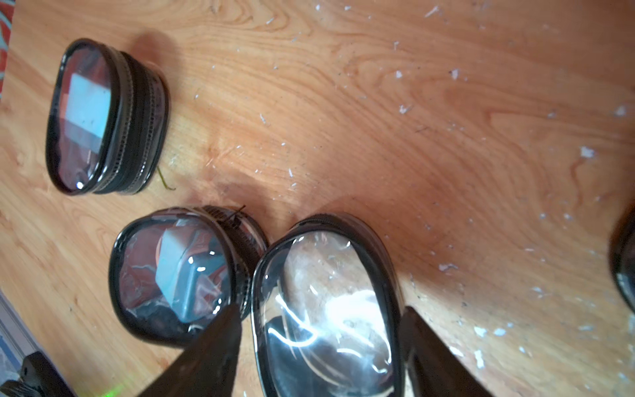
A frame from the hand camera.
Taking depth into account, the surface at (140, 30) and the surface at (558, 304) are 31.5 centimetres apart.
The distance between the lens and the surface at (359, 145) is 12.6 centimetres.
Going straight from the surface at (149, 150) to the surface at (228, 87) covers 7.8 centimetres.
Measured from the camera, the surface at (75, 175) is 15.4 centimetres away.
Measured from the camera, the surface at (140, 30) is 17.9 centimetres away.
